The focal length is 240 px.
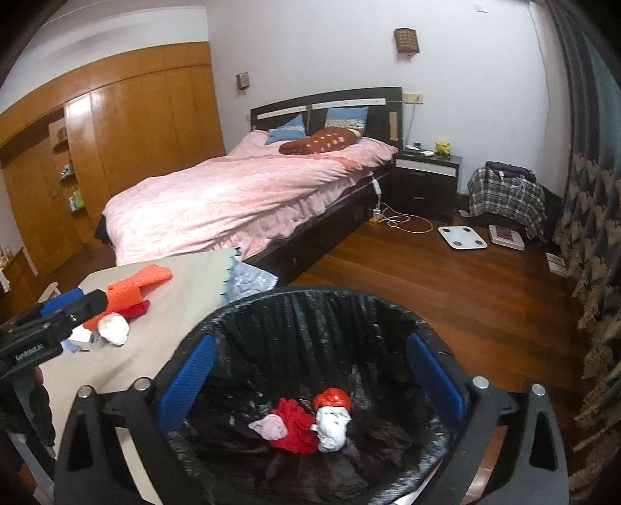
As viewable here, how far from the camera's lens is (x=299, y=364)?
372 millimetres

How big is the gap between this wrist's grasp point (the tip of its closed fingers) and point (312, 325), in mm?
249

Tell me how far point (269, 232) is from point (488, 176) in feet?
4.940

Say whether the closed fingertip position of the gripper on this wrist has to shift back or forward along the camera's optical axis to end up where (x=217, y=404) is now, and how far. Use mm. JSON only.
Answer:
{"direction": "forward", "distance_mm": 135}

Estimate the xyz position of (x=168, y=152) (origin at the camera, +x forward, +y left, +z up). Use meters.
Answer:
(2.654, 2.014, 1.598)

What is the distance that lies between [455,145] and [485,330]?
1.480 m

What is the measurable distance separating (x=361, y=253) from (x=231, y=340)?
3.689 ft

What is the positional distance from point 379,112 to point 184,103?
2781mm

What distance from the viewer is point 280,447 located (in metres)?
0.290

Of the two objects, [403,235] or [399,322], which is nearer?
[399,322]

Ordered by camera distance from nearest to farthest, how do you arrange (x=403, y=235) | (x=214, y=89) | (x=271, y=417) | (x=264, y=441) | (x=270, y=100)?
(x=264, y=441), (x=271, y=417), (x=403, y=235), (x=270, y=100), (x=214, y=89)

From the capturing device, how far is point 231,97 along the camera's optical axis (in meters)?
2.694

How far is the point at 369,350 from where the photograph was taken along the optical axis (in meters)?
0.347

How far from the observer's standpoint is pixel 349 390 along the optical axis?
35.0 cm

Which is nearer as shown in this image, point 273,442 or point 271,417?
point 273,442

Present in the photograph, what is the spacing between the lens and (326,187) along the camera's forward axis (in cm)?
123.9

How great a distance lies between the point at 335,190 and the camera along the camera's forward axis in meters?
1.303

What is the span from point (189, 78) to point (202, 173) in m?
2.486

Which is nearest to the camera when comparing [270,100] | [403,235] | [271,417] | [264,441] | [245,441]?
[245,441]

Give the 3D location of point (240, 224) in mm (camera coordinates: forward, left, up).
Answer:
(879, 268, 155)

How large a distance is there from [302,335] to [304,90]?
2.579 metres

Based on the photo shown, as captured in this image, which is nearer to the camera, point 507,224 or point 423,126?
point 507,224

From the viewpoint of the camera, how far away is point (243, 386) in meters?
0.331

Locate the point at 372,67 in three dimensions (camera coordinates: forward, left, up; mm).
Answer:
(1503, -540, 1740)

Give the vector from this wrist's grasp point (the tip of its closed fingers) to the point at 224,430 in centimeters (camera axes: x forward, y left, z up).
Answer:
(11.1, 11.3, -17.7)

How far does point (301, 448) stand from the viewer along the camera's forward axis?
0.938ft

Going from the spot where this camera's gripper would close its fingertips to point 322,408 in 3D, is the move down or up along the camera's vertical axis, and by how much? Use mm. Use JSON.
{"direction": "down", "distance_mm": 173}
